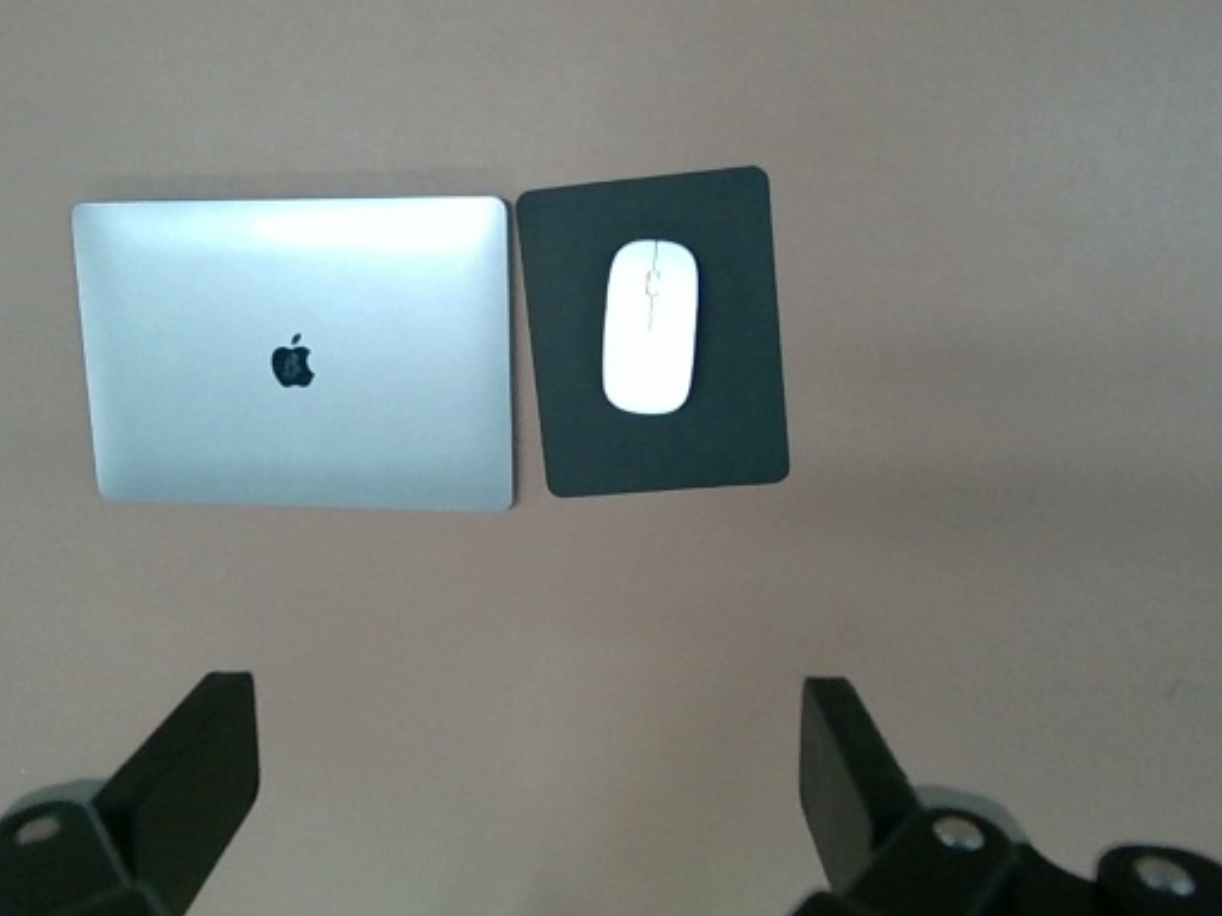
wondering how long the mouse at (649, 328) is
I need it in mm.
Estimated 113 millimeters.

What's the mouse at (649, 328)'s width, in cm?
Just about 6.0 centimeters.

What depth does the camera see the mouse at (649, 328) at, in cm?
Roughly 59.3 centimeters.

